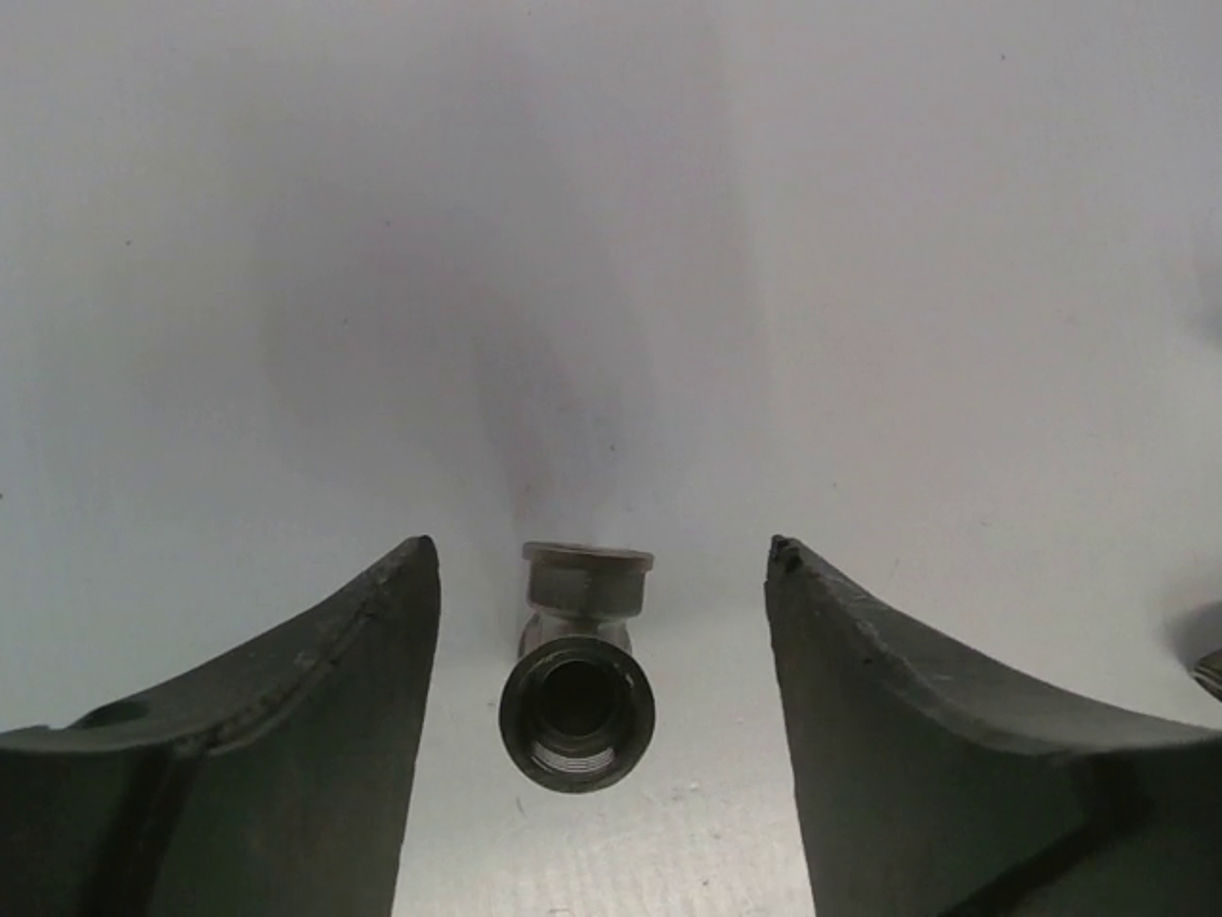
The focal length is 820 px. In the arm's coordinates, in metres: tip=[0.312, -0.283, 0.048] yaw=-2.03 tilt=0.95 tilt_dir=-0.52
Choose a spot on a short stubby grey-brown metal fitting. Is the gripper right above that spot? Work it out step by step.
Short stubby grey-brown metal fitting: at (575, 698)
Spot straight below the gripper: (600, 557)
Gap right in the image ≈ -0.005 m
Gap up in the image ≈ -0.023 m
Image right, in the arm's axes = (cos(yaw), sin(yaw)) = (cos(-2.03), sin(-2.03)) = (-0.443, -0.896)
Image up, in the arm's axes = (-sin(yaw), cos(yaw)) = (0.896, -0.443)
Move = gap right · image right + gap up · image up = -0.005 · (-0.443, -0.896) + (-0.023) · (0.896, -0.443) = (-0.018, 0.015) m
Target = tip + move = (0.312, -0.283) + (-0.018, 0.015) = (0.294, -0.268) m
Length of the move = √((-0.018)² + 0.015²) = 0.023 m
Lined up (within 0.02 m)? 0.023 ≥ 0.02, so no
